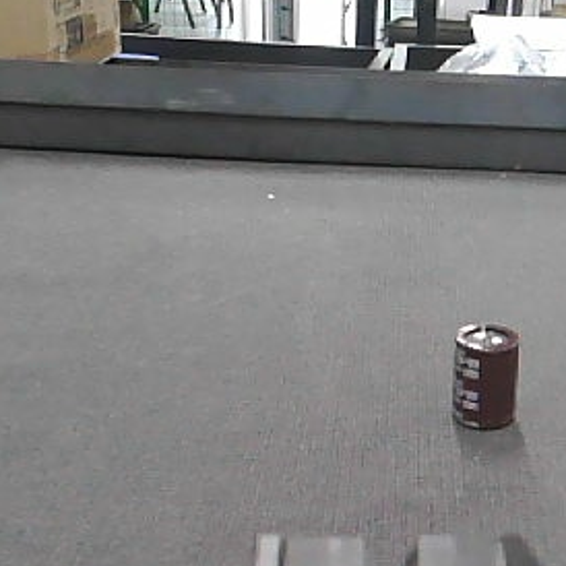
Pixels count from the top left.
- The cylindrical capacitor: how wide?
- 2.9cm
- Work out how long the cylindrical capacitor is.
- 4.9cm
